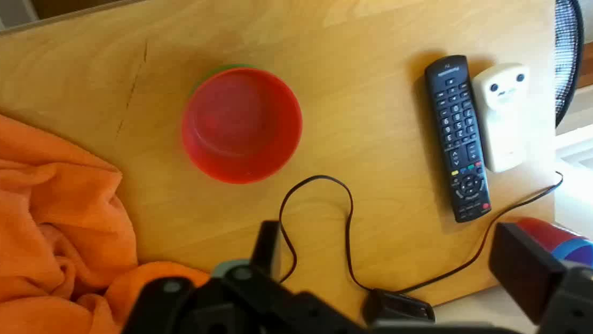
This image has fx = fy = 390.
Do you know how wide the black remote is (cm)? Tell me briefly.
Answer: To fit around the black remote, the fingers should spread 5.0 cm.
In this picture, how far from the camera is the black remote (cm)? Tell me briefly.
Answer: Along the camera's viewing axis, the black remote is 45.1 cm out.
